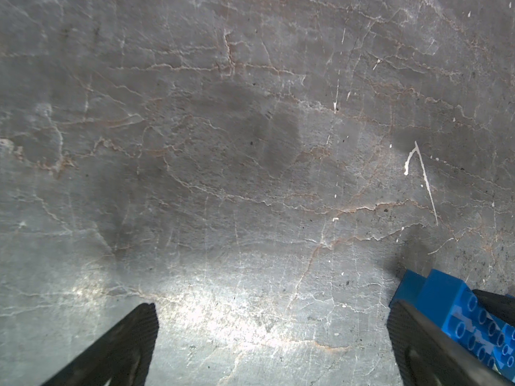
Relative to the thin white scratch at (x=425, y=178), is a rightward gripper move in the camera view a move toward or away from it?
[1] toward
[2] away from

1

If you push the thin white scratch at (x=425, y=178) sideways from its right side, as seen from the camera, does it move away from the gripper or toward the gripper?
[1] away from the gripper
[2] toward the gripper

2

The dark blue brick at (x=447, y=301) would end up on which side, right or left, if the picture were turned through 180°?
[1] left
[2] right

1

